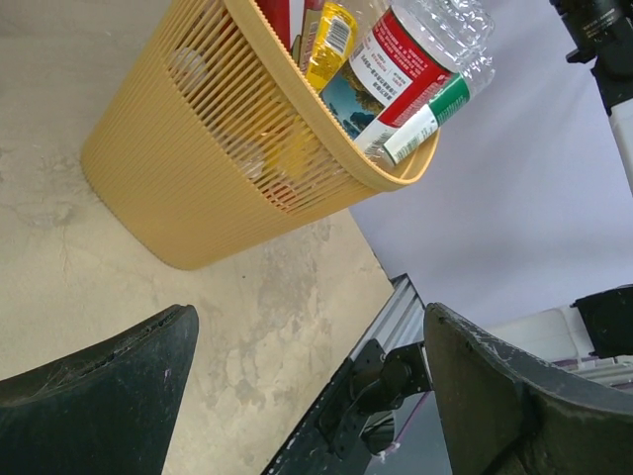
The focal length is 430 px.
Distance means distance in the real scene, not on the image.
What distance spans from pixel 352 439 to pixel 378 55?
51.6 cm

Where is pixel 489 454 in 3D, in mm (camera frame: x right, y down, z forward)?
(37, 46, 88)

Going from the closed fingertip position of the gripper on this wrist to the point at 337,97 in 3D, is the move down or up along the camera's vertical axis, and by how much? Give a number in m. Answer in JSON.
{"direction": "up", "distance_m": 0.125}

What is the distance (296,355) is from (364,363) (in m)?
0.142

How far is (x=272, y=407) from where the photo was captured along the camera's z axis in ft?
1.752

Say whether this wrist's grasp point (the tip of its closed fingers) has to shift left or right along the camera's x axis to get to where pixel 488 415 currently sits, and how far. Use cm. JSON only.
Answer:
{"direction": "right", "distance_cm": 3.9}

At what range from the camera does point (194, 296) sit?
0.511 metres

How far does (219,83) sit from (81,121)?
10.06 inches

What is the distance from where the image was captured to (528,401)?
7.1cm

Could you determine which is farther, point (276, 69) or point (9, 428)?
point (276, 69)

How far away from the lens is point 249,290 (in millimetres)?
575

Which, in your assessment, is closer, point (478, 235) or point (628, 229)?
point (628, 229)

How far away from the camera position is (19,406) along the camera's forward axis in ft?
0.211

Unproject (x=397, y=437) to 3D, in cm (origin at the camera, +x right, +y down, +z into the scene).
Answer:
(12.9, 32.1, 67.2)

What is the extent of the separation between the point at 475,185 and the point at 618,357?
38.4cm

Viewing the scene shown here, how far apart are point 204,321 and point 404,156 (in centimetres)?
29.9

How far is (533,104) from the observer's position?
650 mm

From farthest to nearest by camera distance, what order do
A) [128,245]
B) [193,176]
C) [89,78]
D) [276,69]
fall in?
[89,78], [128,245], [193,176], [276,69]

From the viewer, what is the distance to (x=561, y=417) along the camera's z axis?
0.200 ft

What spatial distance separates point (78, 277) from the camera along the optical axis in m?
0.425

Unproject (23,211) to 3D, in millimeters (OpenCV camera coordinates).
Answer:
(-279, -25, 410)

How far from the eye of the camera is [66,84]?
1.601ft

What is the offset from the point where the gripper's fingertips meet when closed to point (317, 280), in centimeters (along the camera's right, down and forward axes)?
(0.5, 4.3, 53.2)

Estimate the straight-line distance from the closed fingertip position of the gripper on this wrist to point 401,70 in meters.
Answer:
0.199

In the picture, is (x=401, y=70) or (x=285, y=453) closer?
(x=401, y=70)

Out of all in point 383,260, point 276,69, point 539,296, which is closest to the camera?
point 276,69

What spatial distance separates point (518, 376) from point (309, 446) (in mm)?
527
